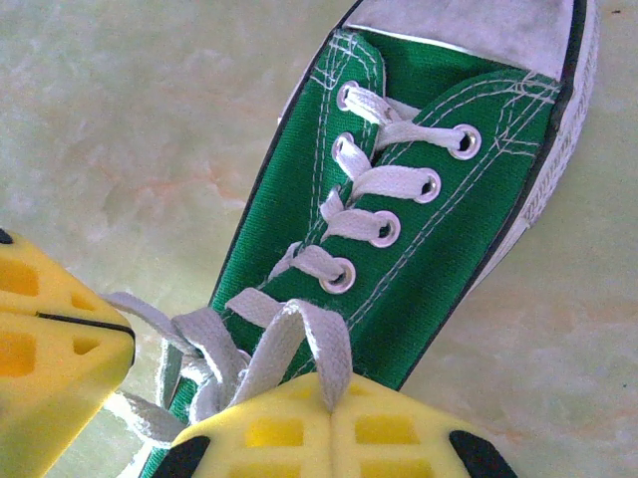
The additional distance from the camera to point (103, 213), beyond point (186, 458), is 12.8cm.
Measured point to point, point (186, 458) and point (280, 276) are 4.7cm apart.
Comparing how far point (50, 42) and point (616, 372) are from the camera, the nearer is point (616, 372).
